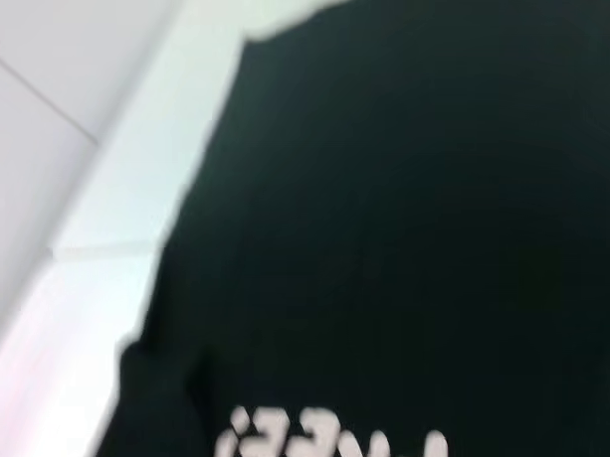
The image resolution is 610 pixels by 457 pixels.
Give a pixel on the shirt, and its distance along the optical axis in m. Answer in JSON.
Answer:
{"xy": [407, 213], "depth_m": 0.425}

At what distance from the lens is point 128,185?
2.412 feet

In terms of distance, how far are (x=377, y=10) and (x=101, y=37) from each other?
1.523ft

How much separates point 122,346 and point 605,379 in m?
0.40

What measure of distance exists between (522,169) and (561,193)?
3.4 cm

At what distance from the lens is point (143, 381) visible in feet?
1.64

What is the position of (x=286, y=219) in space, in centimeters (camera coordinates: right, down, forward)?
(-1.6, -0.8, 50.6)

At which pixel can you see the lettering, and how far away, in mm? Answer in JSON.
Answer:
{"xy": [327, 445], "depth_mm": 362}

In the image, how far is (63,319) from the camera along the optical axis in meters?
0.65

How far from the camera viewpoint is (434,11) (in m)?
0.54

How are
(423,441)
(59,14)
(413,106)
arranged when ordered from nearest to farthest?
(423,441), (413,106), (59,14)

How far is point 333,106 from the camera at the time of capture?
1.823 feet

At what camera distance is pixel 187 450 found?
430 mm

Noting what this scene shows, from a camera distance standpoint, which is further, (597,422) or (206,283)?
(206,283)

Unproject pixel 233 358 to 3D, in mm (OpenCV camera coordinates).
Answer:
(-54, 98, 453)

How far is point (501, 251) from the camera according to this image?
362 mm

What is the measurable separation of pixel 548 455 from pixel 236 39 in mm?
636

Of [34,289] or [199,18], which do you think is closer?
[34,289]

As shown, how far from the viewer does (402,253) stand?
407 millimetres
